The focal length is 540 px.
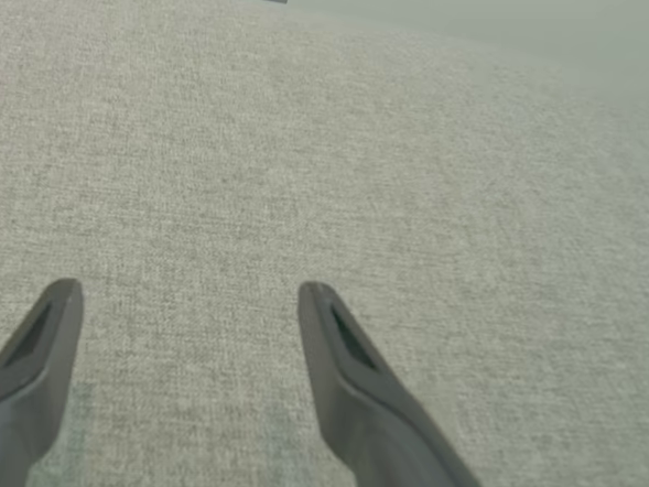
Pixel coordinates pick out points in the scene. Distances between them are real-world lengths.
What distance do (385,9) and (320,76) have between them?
47.4cm

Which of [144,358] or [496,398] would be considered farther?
[496,398]

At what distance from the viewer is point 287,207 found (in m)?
0.18

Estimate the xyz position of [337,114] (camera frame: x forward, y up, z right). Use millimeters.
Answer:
(237, 54, 5)

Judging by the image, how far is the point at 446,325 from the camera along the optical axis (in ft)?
0.56

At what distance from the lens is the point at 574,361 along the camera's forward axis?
0.18m

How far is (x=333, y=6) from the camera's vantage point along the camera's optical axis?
66.5 cm

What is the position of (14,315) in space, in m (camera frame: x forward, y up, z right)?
(0.118, -0.018, -0.075)

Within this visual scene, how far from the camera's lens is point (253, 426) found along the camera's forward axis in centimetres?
12.5

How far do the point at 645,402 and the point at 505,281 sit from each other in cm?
5.0

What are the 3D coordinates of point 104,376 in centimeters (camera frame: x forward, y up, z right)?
(11.8, -3.1, -5.1)

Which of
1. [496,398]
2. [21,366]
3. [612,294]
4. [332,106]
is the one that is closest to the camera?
[21,366]

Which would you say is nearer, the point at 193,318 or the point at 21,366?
the point at 21,366

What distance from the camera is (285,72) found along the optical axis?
0.25 m

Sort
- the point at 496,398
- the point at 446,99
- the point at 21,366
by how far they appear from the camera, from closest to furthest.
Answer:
the point at 21,366, the point at 496,398, the point at 446,99

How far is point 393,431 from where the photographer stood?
77 mm

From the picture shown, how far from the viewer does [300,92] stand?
0.24 metres

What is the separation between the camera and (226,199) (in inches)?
6.86

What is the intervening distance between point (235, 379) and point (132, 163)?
3.29 inches

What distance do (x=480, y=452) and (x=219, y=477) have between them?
67 millimetres

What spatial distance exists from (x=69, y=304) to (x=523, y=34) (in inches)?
30.23

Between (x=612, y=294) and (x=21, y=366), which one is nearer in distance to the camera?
(x=21, y=366)
